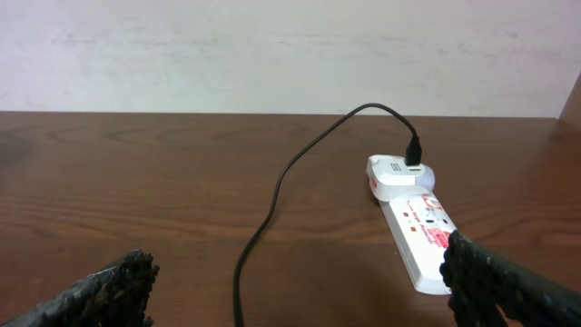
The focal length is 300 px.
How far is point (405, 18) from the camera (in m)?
0.525
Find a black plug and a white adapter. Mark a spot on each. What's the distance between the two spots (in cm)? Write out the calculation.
Black plug: at (414, 148), depth ~ 34.0 cm
White adapter: at (422, 227), depth ~ 30.7 cm
Difference in the image plane ~ 8.4 cm
Depth difference = 34.0 - 30.7 = 3.3 cm
Total distance = sqrt(difference in the image plane**2 + depth difference**2) = sqrt(8.4**2 + 3.3**2) = 9.0 cm
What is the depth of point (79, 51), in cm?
55.8
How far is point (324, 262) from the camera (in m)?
0.301
